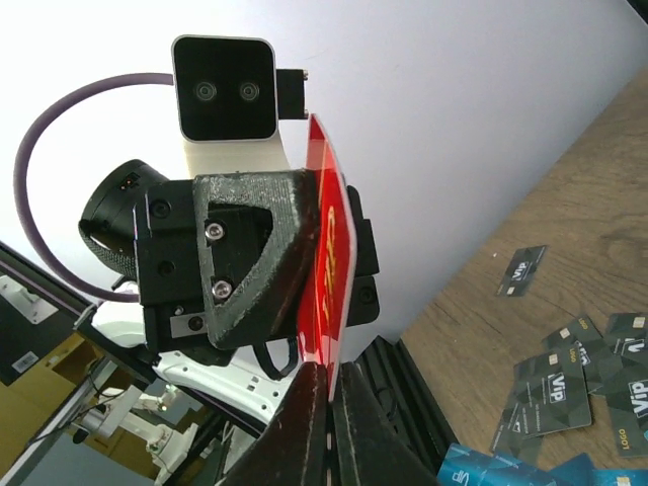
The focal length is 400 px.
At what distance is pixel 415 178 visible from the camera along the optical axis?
0.704 metres

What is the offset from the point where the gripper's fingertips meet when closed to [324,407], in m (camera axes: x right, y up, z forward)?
(-0.001, 0.004, -0.021)

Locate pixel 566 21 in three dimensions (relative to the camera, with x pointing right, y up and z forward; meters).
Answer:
(0.412, 0.373, 0.659)

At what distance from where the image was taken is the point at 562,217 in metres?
0.540

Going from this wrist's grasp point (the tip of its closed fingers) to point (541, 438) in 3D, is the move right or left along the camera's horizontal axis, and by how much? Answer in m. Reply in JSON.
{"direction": "right", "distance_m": 0.200}

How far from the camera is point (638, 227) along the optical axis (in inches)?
16.69

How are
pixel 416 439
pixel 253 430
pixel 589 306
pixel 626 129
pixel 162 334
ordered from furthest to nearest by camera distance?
pixel 253 430, pixel 626 129, pixel 416 439, pixel 589 306, pixel 162 334

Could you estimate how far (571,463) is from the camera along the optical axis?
1.066ft

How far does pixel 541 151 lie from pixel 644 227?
325 millimetres

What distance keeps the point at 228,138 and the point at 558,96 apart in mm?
715

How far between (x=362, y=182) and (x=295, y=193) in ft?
2.038

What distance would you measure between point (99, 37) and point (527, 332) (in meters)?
0.742

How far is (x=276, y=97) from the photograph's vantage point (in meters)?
0.179

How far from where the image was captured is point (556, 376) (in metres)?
0.385

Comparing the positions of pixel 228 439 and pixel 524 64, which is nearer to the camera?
pixel 524 64

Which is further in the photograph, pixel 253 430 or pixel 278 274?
pixel 253 430

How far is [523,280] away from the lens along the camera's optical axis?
1.710 ft

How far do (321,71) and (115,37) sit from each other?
1.075 feet

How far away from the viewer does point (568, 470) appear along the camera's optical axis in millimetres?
324

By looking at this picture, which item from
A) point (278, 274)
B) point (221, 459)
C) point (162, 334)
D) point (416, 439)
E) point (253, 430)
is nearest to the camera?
point (278, 274)

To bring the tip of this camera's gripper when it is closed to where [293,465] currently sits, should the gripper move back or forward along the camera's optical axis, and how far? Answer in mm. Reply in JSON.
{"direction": "back", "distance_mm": 40}

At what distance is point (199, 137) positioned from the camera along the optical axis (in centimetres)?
17.2

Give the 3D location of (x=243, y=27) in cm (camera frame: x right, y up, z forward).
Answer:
(-12.6, 34.6, 63.0)

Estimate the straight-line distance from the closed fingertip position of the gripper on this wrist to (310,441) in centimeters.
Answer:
3.4

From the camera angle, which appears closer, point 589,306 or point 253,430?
point 589,306

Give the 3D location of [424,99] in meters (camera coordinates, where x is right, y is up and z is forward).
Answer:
(0.176, 0.246, 0.676)

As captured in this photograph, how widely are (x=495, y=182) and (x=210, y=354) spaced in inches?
23.54
